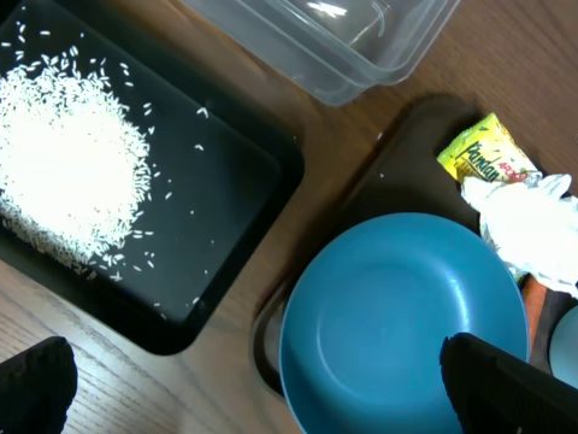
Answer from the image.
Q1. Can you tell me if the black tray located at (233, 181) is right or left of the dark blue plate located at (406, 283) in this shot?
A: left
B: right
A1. A

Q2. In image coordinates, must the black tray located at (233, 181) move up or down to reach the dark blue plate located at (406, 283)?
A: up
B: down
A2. B

